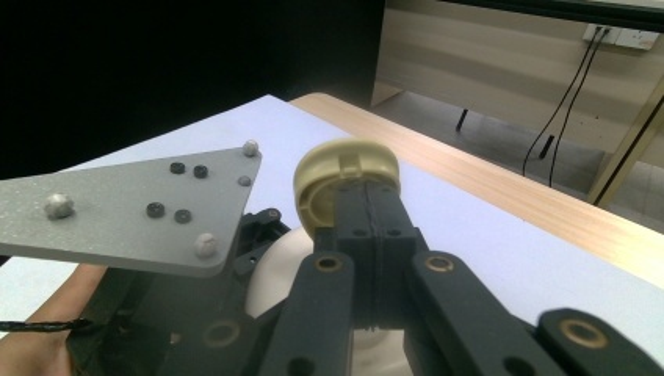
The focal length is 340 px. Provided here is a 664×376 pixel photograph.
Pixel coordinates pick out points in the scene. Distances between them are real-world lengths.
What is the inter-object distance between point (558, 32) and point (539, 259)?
1.165 metres

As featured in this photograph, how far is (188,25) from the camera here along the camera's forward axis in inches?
26.70

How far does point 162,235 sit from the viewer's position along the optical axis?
0.084m

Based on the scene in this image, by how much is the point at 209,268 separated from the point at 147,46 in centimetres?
70.7

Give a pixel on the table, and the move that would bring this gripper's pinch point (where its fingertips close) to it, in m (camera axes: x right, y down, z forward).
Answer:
(503,188), offset (0.188, -0.005, 0.275)

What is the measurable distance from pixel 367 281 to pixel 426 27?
60.55 inches

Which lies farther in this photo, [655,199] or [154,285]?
[655,199]

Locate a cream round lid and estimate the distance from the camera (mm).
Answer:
[345, 176], 101 mm

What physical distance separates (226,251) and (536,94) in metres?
1.452

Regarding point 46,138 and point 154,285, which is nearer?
point 154,285

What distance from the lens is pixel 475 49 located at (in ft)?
4.320

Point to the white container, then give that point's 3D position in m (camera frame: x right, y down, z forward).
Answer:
(270, 278), at (-0.020, 0.030, 0.113)

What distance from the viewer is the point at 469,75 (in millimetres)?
1386

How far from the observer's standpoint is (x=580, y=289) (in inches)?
10.13

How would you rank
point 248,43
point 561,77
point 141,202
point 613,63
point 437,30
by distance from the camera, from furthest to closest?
point 437,30 → point 561,77 → point 613,63 → point 248,43 → point 141,202

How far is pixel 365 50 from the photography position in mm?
1221

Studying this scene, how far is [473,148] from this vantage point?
168.0cm

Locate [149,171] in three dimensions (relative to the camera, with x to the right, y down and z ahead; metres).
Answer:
(-0.054, -0.005, 0.102)

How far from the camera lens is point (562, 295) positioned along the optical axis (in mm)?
253

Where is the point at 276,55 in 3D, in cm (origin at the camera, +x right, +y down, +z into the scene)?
(-14.5, -34.7, 89.3)
